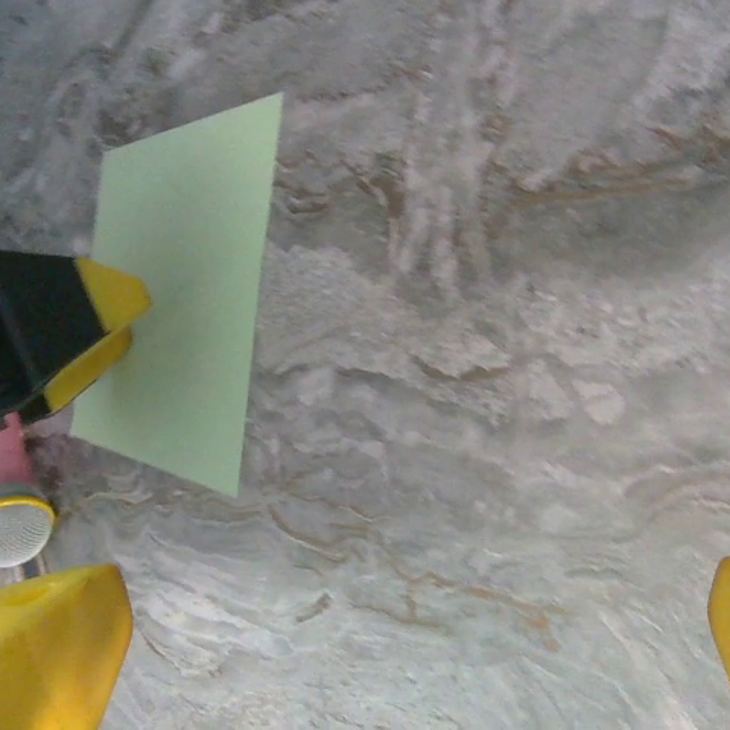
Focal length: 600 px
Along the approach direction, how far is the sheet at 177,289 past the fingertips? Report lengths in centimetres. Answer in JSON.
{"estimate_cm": 24.9}
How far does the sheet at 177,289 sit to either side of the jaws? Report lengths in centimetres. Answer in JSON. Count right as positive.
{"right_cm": -13.3}
